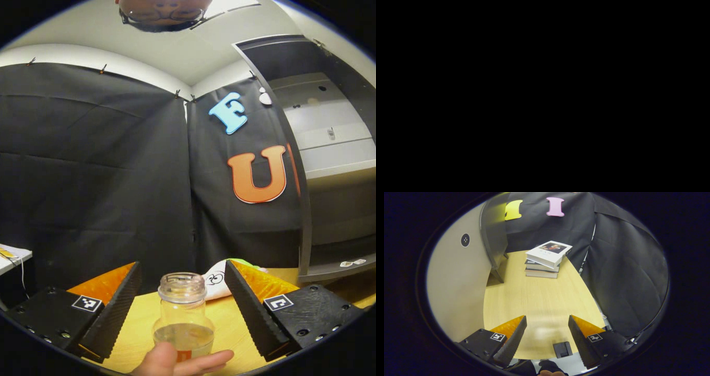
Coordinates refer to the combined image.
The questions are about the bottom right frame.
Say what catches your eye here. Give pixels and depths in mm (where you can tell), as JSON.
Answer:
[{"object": "small dark block", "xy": [562, 349], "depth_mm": 232}, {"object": "pale open cabinet door", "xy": [454, 289]}, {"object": "table", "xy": [537, 299], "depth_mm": 364}]

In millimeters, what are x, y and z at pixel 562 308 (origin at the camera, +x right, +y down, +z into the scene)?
(73, 79, 341)

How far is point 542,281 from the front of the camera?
0.422 m

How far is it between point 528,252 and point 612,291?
90.6cm

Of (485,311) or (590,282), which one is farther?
(590,282)

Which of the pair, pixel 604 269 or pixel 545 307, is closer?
pixel 545 307

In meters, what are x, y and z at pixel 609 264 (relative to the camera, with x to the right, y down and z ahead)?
(0.639, -0.311, 0.611)

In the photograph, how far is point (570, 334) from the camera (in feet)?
0.905

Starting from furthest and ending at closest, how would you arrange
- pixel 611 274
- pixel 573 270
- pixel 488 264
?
pixel 611 274, pixel 573 270, pixel 488 264

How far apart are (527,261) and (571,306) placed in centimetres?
31.7

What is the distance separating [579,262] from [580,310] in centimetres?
83.1

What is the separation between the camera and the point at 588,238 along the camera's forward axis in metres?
0.635

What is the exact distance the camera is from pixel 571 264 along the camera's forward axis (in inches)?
20.10

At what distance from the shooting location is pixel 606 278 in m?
0.729

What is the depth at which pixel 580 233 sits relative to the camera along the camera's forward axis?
57.9 cm

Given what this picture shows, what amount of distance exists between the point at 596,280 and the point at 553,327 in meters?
0.910

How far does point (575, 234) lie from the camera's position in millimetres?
600

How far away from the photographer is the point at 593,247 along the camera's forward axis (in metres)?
0.698
